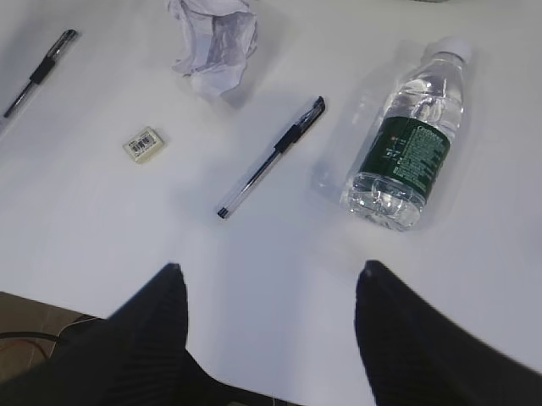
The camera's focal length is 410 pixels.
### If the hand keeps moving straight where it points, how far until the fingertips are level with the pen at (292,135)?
27.7 cm

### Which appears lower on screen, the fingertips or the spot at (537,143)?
the fingertips

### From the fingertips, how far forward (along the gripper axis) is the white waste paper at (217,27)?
32.8 cm

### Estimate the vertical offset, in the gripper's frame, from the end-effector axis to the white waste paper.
4.7 cm up

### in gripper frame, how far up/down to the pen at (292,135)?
4.5 cm down

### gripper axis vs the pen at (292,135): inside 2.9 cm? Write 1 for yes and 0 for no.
0

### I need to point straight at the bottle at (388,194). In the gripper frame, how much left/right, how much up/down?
9.8 cm right, 6.8 cm down

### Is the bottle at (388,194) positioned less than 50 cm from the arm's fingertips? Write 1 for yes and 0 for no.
1

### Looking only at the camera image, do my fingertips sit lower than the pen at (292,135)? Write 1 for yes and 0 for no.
1

